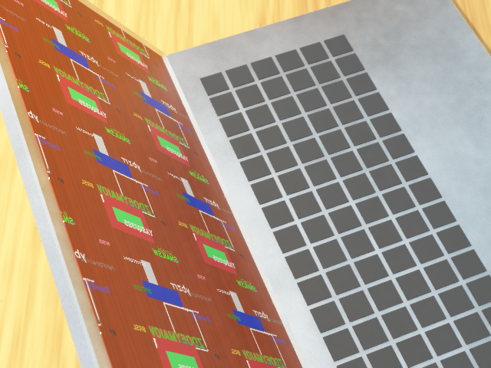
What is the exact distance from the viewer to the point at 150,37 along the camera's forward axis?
67.3cm

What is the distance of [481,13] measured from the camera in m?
0.686

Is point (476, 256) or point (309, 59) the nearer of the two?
point (476, 256)

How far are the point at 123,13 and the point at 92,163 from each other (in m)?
0.270

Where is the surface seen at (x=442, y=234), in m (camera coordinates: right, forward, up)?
(0.123, 0.568, -0.031)

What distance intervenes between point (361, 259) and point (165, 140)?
140 millimetres

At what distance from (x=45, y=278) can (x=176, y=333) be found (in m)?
0.180

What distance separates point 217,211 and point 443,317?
5.83 inches

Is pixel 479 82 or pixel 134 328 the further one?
pixel 479 82

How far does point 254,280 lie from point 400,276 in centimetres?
9.2

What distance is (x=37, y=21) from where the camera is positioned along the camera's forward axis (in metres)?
0.493

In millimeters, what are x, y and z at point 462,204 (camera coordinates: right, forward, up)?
(139, 581, -13)

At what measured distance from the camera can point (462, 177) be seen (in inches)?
23.31

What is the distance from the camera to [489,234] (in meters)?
0.569

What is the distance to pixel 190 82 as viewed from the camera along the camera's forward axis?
2.083ft

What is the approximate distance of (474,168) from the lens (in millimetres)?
596

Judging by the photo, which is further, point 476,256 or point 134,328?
point 476,256

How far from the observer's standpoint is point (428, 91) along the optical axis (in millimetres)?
631

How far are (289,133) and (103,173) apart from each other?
191 millimetres

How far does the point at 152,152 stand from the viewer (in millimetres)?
518

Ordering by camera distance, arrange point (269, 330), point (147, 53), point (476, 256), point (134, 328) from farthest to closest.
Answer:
1. point (147, 53)
2. point (476, 256)
3. point (269, 330)
4. point (134, 328)

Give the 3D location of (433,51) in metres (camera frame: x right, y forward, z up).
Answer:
(0.134, 0.650, 0.095)

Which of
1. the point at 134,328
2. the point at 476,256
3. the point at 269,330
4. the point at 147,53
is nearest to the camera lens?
the point at 134,328
